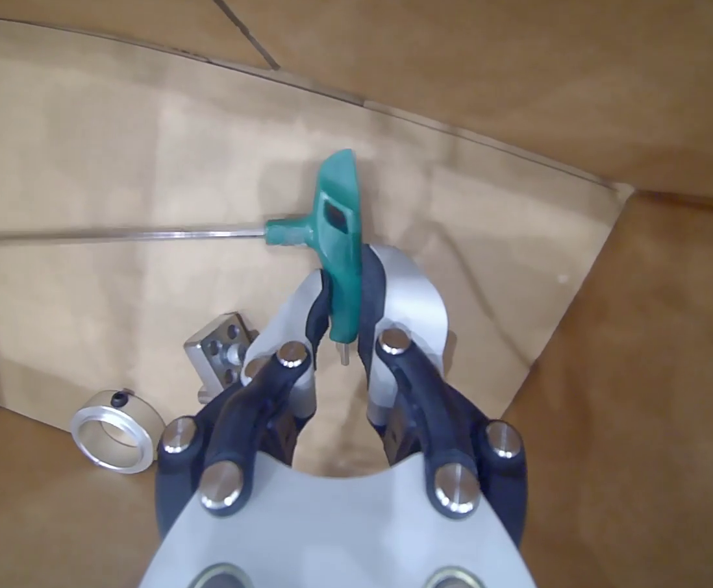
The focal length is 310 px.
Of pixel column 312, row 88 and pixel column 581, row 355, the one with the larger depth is pixel column 581, row 355.
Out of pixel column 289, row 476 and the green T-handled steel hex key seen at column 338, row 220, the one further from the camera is the green T-handled steel hex key seen at column 338, row 220.
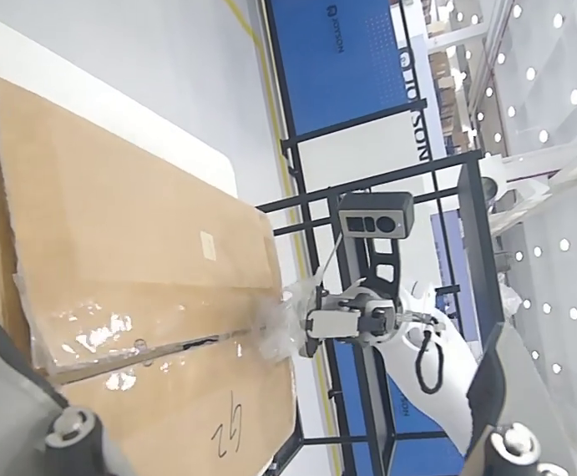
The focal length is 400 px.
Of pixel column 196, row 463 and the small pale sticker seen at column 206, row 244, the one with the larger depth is the small pale sticker seen at column 206, row 244.
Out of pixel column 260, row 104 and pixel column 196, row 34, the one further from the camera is pixel column 260, row 104.
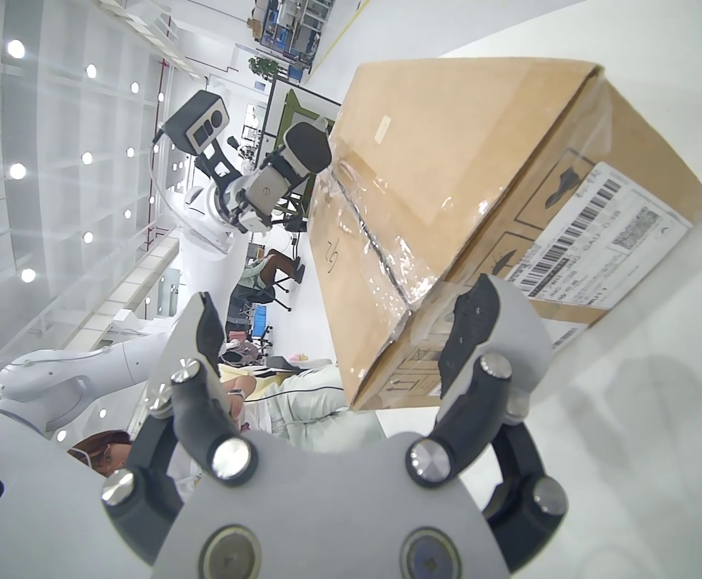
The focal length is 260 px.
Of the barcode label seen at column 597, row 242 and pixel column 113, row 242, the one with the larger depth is pixel column 113, row 242.
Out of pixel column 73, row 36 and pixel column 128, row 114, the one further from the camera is pixel column 128, row 114.
